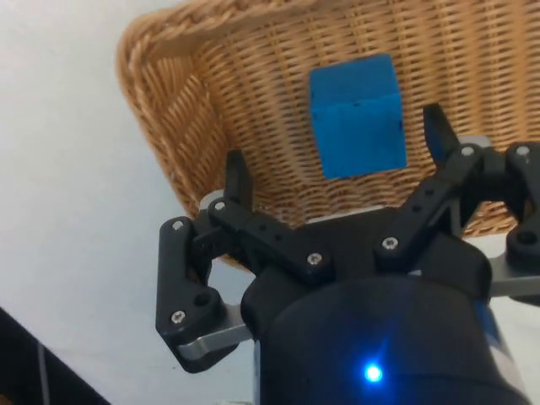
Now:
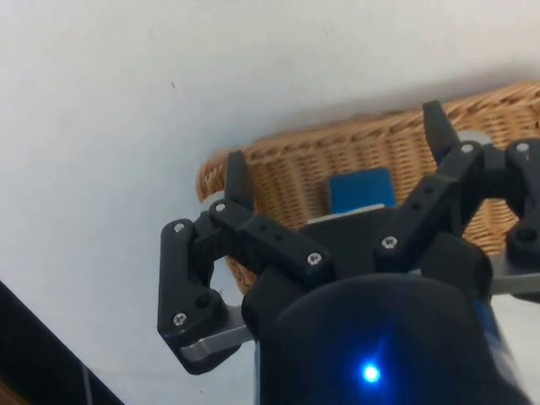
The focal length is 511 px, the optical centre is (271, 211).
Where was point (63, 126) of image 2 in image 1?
out of view
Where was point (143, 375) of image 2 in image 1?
[104, 352]
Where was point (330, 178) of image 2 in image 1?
[310, 72]
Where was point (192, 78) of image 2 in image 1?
out of view
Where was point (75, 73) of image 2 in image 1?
out of view
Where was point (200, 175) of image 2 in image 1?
[118, 50]
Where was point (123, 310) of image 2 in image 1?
[68, 271]
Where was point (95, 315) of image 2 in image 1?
[36, 278]
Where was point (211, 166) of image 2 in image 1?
[132, 39]
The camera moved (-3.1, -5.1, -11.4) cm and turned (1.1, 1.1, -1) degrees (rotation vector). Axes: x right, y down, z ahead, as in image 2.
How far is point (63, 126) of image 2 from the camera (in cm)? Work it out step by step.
Same point in image 1: out of view, so can't triangulate
Depth by eye ≈ 44.0 cm
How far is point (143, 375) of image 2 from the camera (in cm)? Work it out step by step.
Same point in image 1: (104, 352)
Lens distortion: small
With the camera's turn undone = (104, 352) rotated by (-1.1, -1.1, 1) degrees = (90, 361)
Shift in x = 90 − 143 = -53 px
Pixels from centre = 90 − 271 = -181 px
Depth = (focal length × move right − pixels from centre × move ahead) / shift = (511 × (-3.1) − (-181) × (-11.4)) / (-53) = (-1584.1 − 2063.4) / (-53) = -3647.5 / (-53) = 68.8 cm
